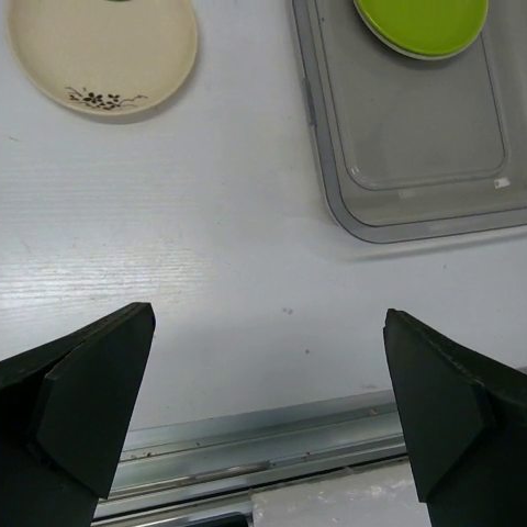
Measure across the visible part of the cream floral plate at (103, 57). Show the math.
Actual size ~ 14.1 cm
Opposite edges: (15, 57), (194, 57)
Size in the image = 194 - 15 = 179 px
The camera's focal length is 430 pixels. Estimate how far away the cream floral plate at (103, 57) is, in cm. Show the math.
Distance = focal length * actual size / size in the image = 430 * 14.1 / 179 = 33.9 cm
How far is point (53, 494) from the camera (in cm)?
8.9
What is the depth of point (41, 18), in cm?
35.3
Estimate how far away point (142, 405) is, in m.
0.350
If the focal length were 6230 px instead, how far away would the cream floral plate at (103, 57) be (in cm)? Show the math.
Distance = focal length * actual size / size in the image = 6230 * 14.1 / 179 = 490.7 cm
